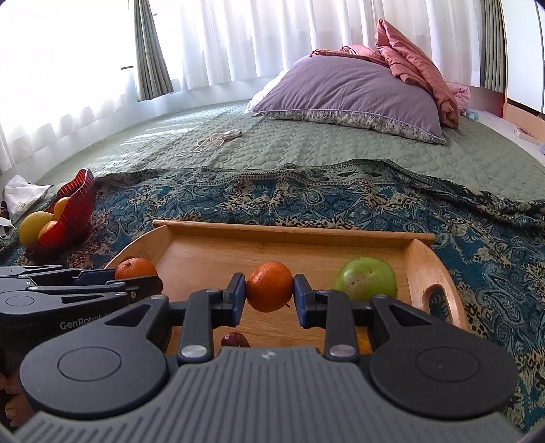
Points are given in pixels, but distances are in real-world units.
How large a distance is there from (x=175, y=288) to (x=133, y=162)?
616mm

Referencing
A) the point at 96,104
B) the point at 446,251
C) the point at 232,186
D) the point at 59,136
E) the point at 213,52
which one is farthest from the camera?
the point at 213,52

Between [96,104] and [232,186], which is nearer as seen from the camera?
[232,186]

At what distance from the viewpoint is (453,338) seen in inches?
2.04

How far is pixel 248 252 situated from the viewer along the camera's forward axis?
0.966 ft

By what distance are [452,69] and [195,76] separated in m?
1.62

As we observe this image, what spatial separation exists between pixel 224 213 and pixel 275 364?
325 mm

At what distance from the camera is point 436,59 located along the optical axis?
1013 millimetres

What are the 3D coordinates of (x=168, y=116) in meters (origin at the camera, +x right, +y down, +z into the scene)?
(-0.644, -0.642, 1.438)

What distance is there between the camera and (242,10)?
1.13 meters

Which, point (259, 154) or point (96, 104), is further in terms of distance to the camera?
point (96, 104)

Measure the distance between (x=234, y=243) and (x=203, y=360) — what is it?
0.846 feet

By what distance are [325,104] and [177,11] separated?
50.57 inches

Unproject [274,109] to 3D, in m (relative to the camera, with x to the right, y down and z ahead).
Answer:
(0.017, -0.391, 0.867)

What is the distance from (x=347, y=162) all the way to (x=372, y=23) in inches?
46.36

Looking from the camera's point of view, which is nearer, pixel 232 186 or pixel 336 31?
pixel 232 186

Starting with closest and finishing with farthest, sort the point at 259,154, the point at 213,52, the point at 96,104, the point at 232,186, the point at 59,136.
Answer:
the point at 232,186
the point at 259,154
the point at 59,136
the point at 96,104
the point at 213,52

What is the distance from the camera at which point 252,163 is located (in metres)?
0.55

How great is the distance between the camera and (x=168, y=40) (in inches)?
49.73

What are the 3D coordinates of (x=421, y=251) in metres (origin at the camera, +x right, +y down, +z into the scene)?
(0.162, 0.036, 0.237)

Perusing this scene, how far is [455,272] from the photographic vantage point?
0.748 ft

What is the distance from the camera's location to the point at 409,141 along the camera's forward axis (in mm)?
618

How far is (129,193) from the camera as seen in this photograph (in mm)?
496
